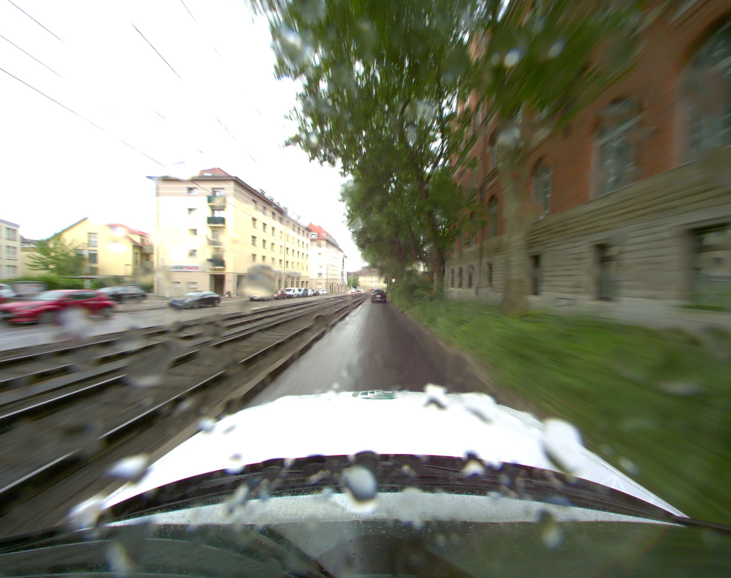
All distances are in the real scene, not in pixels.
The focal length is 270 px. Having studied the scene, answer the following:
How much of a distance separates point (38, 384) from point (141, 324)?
8334 millimetres

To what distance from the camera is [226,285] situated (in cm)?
3651

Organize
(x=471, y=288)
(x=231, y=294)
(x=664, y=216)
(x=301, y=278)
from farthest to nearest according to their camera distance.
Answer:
(x=301, y=278) > (x=231, y=294) > (x=471, y=288) > (x=664, y=216)

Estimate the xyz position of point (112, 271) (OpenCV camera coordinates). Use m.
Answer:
(-42.82, -2.60, 45.32)

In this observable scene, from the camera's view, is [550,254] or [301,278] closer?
[550,254]

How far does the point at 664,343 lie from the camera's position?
8.05 feet

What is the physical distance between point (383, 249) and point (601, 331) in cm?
3763

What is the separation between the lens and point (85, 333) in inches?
387

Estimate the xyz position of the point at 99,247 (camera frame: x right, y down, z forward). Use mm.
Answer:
(-44296, -6476, 44615)

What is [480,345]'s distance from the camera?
15.8ft

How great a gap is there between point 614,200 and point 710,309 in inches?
384

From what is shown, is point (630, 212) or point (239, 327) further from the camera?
point (239, 327)

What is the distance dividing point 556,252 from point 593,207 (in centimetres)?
225

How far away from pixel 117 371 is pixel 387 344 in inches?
228

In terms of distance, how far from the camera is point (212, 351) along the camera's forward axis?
273 inches

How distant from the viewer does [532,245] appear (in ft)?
41.9

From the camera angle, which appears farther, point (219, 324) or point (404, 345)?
point (219, 324)

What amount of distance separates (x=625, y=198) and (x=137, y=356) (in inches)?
543

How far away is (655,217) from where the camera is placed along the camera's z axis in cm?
700

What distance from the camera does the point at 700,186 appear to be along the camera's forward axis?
237 inches

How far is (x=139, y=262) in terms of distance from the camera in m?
48.8

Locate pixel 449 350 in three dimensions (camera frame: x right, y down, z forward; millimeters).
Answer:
(1884, 1498, 6564)

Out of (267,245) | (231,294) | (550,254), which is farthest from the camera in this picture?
(267,245)
